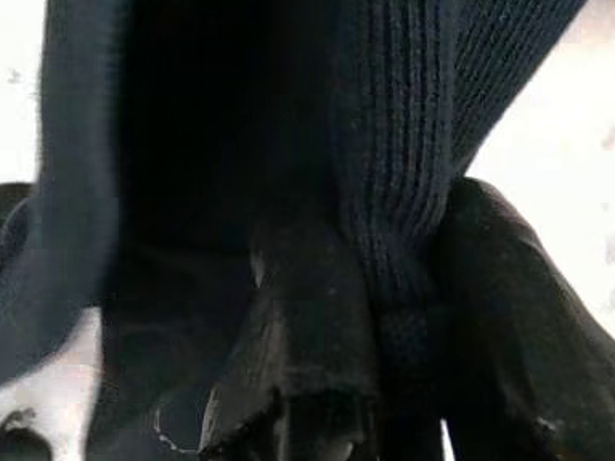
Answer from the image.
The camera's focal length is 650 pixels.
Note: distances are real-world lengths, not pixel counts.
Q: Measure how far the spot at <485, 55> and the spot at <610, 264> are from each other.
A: 1.01 meters
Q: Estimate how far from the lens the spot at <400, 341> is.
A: 0.07 meters
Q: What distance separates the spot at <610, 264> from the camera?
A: 0.98 meters
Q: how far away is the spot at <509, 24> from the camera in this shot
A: 0.08 meters
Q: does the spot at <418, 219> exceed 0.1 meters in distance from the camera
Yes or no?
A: no
